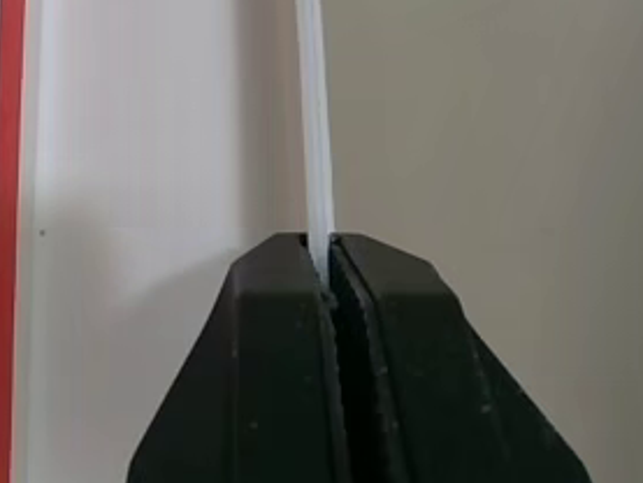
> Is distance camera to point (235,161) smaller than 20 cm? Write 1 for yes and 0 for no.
1
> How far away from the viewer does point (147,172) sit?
approx. 13.1 cm
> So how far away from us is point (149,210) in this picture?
approx. 12.9 cm
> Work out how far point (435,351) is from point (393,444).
approx. 1.0 cm
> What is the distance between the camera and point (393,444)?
approx. 6.5 cm
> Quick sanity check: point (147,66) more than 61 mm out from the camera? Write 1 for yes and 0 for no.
1
